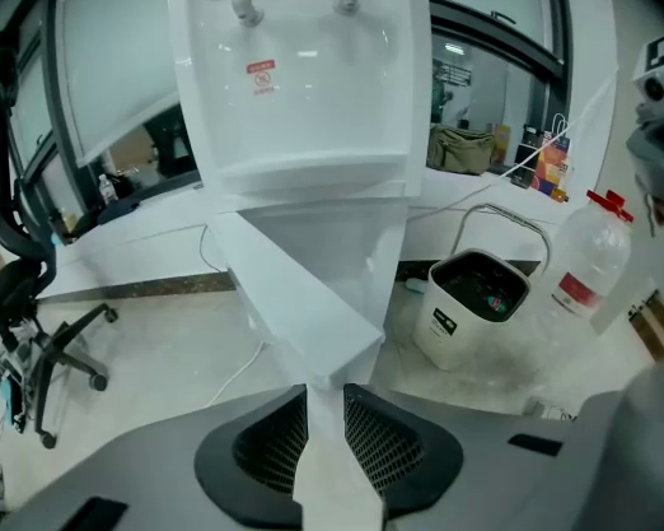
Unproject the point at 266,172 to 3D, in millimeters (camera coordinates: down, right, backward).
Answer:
(-109, -75, -207)

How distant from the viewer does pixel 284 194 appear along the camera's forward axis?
237mm

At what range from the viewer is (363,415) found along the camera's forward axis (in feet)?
0.261

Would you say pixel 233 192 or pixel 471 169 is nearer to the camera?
pixel 233 192

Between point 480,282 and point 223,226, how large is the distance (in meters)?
0.617

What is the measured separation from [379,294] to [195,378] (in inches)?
21.89

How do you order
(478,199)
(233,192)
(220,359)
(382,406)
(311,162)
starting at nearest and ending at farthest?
(382,406), (311,162), (233,192), (220,359), (478,199)

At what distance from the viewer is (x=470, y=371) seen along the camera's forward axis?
40.9 centimetres

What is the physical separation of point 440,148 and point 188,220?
34.00 inches

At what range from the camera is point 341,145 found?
0.780 ft

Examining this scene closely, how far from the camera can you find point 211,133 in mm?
191

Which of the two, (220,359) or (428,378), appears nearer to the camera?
(428,378)

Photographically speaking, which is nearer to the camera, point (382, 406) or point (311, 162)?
point (382, 406)

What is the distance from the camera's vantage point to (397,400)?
77mm

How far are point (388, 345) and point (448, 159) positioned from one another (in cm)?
63.5

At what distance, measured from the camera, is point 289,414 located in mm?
80

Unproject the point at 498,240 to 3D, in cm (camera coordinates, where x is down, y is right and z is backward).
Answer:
(-11.3, 63.8, -61.6)

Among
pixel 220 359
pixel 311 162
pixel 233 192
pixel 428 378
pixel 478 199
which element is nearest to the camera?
pixel 311 162

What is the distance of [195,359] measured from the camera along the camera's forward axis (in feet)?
1.506

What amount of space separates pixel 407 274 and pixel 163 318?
97.0 centimetres

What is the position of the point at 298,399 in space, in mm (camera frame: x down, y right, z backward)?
(72, -18, -87)

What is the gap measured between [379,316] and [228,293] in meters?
0.570

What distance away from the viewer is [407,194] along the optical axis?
0.253 m
